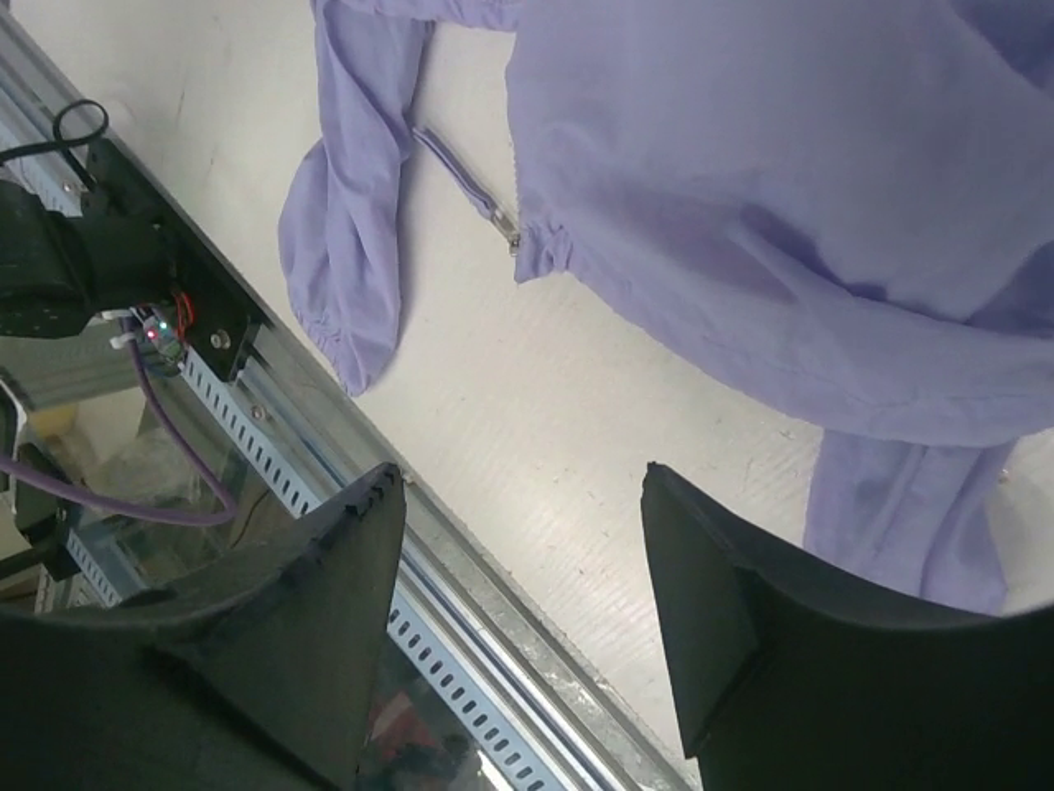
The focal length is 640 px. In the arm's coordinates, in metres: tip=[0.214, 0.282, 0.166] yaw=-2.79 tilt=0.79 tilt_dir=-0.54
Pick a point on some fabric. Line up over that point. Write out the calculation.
Fabric: at (868, 198)
Going straight down, the gripper lands at: (698, 365)
Offset right in the image ≈ 0.055 m
Offset up in the image ≈ 0.064 m
Image right, in the arm's axes = (cos(yaw), sin(yaw)) = (cos(-2.79), sin(-2.79)) = (-0.939, -0.344)
Image up, in the arm's axes = (-sin(yaw), cos(yaw)) = (0.344, -0.939)
Move = offset right * image right + offset up * image up = 0.055 * (-0.939, -0.344) + 0.064 * (0.344, -0.939) = (-0.030, -0.079) m
Target = tip + move = (0.214, 0.282) + (-0.030, -0.079) = (0.184, 0.203) m
Distance to move = sqrt((-0.030)^2 + (-0.079)^2) = 0.085 m
Lined up already (within 0.02 m)? 0.085 >= 0.02, so no
